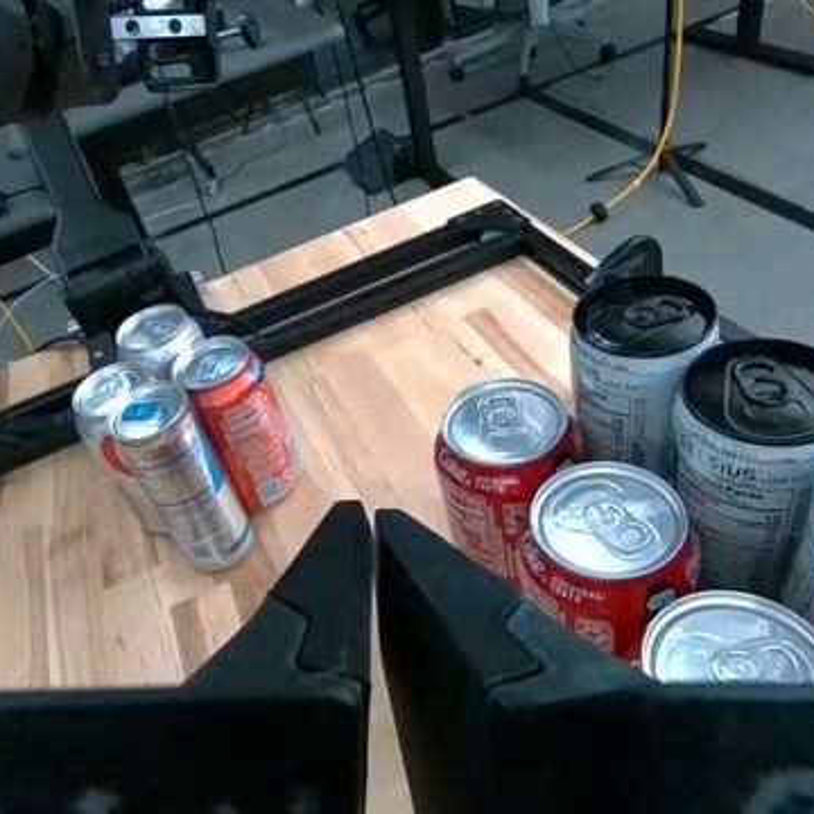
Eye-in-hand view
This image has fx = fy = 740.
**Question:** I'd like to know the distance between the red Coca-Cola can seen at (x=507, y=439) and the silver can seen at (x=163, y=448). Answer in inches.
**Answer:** 8.5 in

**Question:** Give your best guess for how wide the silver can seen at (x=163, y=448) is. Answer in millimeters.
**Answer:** 49 mm

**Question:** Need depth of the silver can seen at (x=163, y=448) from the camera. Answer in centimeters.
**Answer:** 44.1 cm

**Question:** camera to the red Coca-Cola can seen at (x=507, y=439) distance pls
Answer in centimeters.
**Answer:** 31.2 cm

